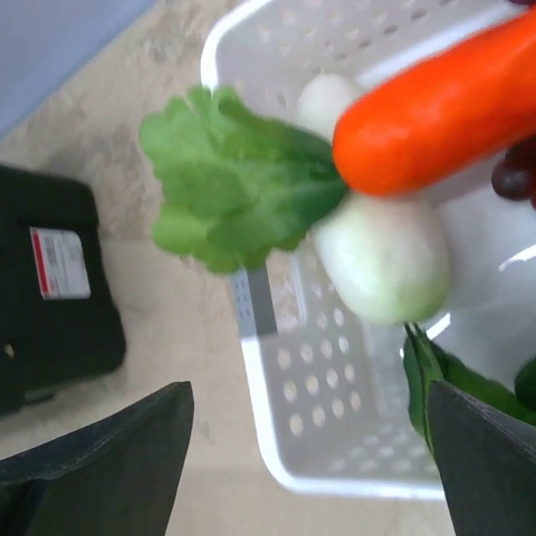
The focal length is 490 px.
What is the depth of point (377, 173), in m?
0.18
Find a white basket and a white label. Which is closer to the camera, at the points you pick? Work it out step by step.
White basket: at (342, 447), depth: about 22.2 cm
White label: at (59, 268), depth: about 37.9 cm
Compare the depths: 22.2 < 37.9
Closer to the camera: white basket
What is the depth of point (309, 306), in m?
0.24
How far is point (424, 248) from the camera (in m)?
0.21
